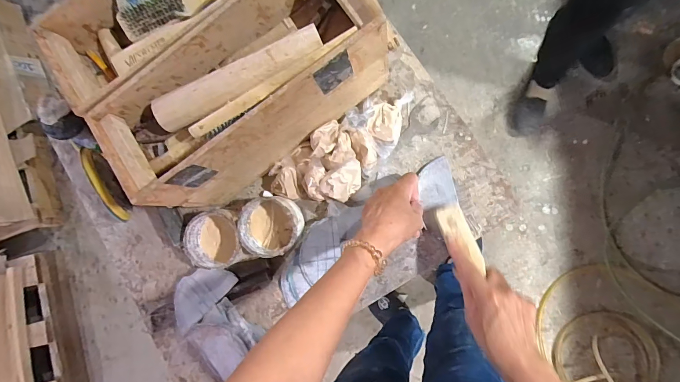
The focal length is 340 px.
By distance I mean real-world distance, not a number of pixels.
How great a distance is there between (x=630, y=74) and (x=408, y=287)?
2.940ft

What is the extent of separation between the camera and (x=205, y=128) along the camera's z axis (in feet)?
1.184

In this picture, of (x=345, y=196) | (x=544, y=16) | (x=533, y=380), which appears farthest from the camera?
(x=544, y=16)

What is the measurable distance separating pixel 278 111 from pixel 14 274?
1391 mm

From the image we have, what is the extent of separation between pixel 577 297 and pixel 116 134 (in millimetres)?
1199

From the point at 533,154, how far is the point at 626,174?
0.882ft

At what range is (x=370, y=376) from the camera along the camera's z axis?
0.606 metres

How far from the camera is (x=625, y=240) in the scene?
40.00 inches

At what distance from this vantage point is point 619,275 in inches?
38.67

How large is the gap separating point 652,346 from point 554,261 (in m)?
0.338

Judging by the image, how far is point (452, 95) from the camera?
1106 mm

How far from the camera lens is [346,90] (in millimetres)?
422

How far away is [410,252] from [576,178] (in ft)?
2.787

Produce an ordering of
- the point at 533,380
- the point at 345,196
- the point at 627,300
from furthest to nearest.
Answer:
the point at 627,300 > the point at 345,196 > the point at 533,380

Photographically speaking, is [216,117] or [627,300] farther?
[627,300]

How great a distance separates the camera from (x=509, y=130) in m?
1.062

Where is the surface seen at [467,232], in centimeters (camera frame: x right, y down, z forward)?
(16.3, 5.2, 43.8)

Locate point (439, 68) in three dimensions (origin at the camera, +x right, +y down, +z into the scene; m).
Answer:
(0.320, -0.396, 1.110)

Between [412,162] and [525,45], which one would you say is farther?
[525,45]

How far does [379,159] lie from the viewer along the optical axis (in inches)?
19.31

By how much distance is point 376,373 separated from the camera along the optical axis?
2.024 feet

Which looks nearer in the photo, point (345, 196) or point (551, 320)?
point (345, 196)

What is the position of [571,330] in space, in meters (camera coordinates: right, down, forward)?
(0.676, 0.408, 1.003)
